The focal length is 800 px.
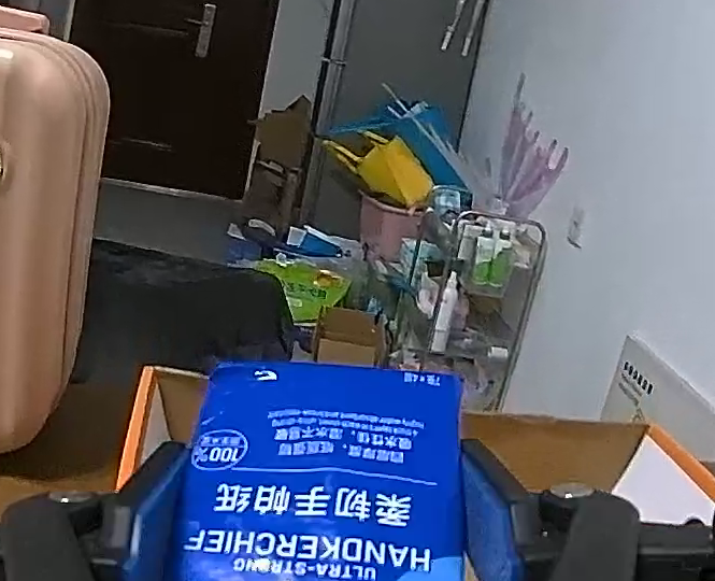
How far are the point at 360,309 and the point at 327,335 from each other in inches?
18.04

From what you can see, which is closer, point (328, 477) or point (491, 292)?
point (328, 477)

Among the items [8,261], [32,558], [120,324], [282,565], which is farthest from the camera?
[120,324]

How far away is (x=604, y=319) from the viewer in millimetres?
1703

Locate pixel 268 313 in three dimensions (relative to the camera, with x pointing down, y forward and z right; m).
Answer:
(0.035, 1.225, -0.136)

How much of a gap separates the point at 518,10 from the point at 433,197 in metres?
0.750

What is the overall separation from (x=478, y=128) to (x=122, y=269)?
72.64 inches

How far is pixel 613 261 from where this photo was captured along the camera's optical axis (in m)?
1.699

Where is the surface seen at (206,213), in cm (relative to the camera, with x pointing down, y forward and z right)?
(-43.3, 449.0, -85.0)

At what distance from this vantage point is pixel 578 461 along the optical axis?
508mm

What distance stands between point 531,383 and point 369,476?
1955 millimetres

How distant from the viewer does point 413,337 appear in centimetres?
224.0

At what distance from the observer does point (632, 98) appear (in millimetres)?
1699

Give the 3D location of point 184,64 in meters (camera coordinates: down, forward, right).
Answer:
(-1.329, 4.530, -1.013)

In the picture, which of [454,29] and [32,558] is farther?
[454,29]

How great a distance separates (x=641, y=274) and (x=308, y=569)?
1.569 metres

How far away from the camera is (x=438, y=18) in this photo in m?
2.906

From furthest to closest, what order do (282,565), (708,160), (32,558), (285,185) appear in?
(285,185), (708,160), (282,565), (32,558)

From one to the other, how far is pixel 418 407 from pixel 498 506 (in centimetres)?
3.8

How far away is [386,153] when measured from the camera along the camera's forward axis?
264.5 cm

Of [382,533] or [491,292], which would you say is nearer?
[382,533]

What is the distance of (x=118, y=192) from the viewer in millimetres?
4535

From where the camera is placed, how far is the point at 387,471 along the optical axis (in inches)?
5.49
